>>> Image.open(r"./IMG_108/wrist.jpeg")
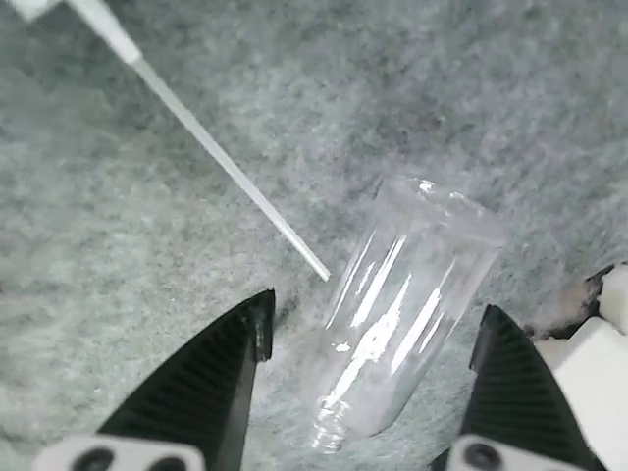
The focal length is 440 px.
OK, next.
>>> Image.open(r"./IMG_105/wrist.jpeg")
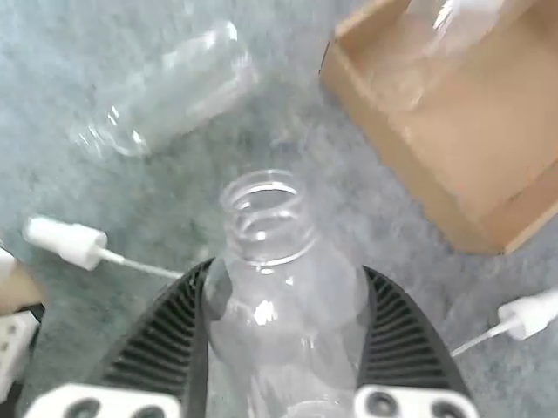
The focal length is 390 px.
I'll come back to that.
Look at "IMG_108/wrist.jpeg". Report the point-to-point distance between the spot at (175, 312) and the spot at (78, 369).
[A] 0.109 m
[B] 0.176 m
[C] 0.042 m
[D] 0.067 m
C

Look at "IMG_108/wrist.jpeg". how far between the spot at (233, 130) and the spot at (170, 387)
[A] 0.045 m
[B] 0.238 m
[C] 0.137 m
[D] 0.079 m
D

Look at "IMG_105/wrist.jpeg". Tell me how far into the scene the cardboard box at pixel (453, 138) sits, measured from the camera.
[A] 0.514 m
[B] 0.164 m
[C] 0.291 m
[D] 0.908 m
C

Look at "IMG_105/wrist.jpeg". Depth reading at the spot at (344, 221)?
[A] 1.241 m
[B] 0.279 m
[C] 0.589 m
B

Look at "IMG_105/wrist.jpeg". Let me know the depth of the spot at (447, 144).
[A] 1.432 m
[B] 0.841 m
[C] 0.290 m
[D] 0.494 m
C

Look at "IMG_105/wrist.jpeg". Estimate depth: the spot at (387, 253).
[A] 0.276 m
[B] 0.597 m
A

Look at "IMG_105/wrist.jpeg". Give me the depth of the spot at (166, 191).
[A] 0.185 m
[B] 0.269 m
B

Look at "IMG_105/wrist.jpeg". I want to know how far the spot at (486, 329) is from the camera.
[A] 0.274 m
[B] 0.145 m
A

